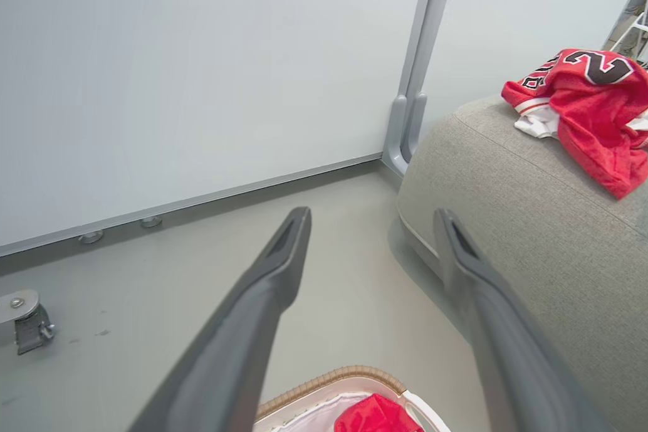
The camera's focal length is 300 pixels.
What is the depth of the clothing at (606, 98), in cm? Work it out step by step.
True span ~ 12.1 cm
Endpoints: (564, 147), (636, 64)
Span in pixels = sqrt((636 - 564)**2 + (147 - 64)**2) = 110 px
Distance = focal length * true span / span in pixels = 300 * 12.1 / 110 = 33.0 cm
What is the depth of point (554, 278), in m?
0.364
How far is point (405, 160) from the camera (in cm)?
84.2
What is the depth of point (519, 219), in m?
0.386
